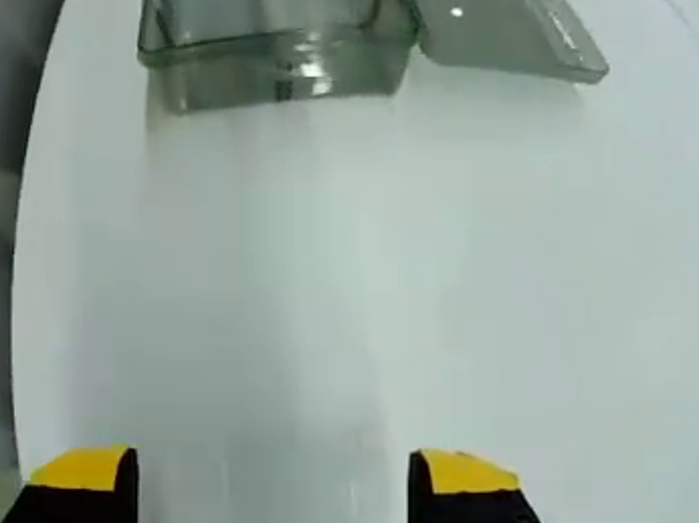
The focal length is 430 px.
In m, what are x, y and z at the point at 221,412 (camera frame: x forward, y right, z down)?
(0.145, -0.046, 0.056)

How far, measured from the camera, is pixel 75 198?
6.33 inches

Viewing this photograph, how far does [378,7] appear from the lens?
0.190m

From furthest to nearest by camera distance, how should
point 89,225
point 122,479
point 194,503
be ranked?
1. point 89,225
2. point 194,503
3. point 122,479

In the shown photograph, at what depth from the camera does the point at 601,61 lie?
0.613ft

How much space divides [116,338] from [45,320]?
3.6 cm

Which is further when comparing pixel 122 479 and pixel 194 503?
pixel 194 503

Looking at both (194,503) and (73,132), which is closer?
(194,503)

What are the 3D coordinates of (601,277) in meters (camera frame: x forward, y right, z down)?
(0.182, 0.123, 0.007)

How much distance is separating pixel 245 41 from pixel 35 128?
0.127 m

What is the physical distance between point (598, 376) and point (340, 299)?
126 mm

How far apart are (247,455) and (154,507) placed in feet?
0.142

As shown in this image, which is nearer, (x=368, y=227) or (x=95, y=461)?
(x=95, y=461)

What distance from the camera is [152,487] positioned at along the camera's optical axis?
132 millimetres

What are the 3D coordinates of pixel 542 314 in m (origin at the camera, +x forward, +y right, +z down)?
(0.172, 0.085, 0.022)

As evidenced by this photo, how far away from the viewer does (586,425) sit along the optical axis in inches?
6.33

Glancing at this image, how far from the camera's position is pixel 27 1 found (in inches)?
7.53

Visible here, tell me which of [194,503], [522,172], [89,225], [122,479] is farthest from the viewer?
[522,172]

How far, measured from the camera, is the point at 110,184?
16.5cm

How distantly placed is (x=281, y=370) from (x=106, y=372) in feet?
0.228

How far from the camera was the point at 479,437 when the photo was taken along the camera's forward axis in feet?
0.506

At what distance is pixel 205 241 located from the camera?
6.42 inches

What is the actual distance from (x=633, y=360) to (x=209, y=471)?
0.197 metres
